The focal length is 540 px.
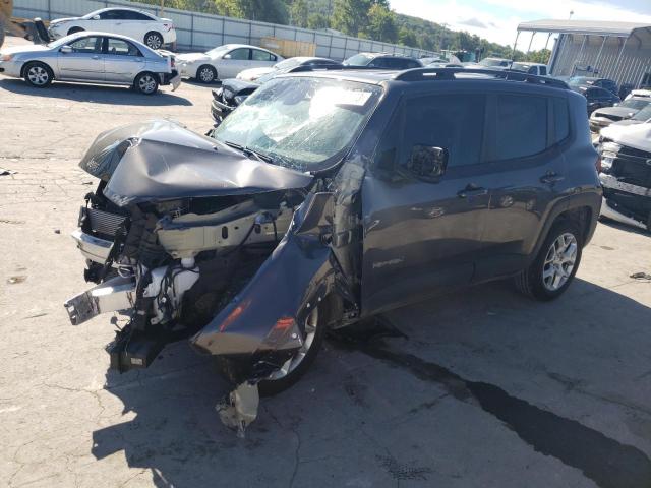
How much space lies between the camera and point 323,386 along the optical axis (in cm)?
369

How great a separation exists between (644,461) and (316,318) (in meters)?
2.18

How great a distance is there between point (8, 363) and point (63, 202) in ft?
11.1

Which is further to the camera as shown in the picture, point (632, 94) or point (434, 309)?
point (632, 94)

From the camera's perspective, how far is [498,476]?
305cm

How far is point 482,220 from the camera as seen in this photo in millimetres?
4285

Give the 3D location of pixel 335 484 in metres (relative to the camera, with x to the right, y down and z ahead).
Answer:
(0.05, 1.28, 2.87)

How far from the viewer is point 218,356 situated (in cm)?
304

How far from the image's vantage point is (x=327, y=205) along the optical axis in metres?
3.28

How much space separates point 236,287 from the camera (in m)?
3.32

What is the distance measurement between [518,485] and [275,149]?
8.74ft

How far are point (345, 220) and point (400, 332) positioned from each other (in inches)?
58.8

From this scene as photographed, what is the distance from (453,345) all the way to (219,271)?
7.03 ft

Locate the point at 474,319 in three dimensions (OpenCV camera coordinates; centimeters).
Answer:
(136, 69, 491)

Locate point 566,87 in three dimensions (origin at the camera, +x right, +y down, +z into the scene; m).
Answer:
(2.29, -1.49, 5.14)

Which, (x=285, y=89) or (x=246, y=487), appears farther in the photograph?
(x=285, y=89)

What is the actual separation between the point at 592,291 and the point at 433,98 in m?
3.27

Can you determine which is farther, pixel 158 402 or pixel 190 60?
pixel 190 60

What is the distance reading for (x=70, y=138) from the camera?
30.8 feet

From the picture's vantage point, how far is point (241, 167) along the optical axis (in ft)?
10.9

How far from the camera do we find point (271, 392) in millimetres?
3416

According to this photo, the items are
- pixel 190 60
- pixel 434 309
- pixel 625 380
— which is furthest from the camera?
pixel 190 60

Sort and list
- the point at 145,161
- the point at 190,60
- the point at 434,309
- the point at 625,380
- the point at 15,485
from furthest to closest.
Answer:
1. the point at 190,60
2. the point at 434,309
3. the point at 625,380
4. the point at 145,161
5. the point at 15,485
